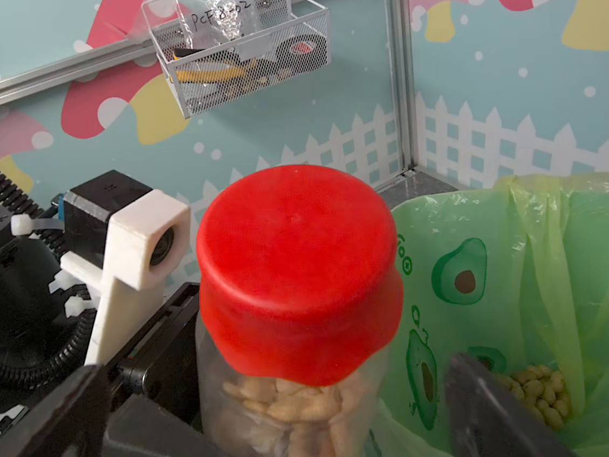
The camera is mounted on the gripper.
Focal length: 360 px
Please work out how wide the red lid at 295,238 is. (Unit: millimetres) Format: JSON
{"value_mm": 58}

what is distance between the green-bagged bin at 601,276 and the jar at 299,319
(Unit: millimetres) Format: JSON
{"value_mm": 321}

